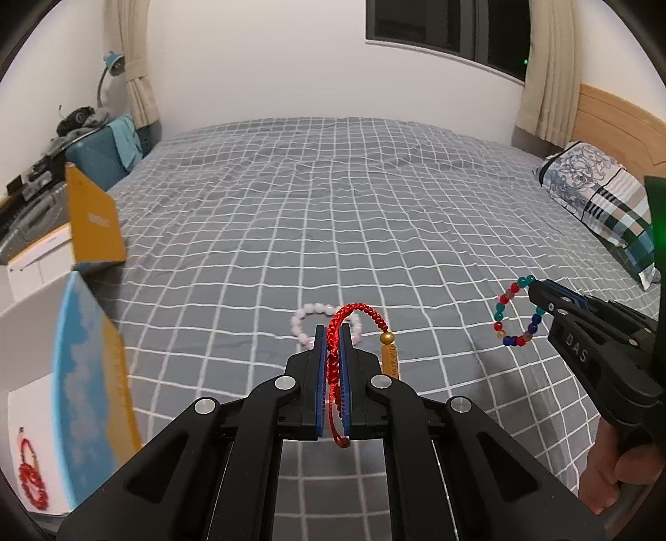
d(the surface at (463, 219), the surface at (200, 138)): 98 centimeters
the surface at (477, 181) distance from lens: 67 centimeters
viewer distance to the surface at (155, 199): 55 centimeters
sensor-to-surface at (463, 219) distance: 49 centimeters
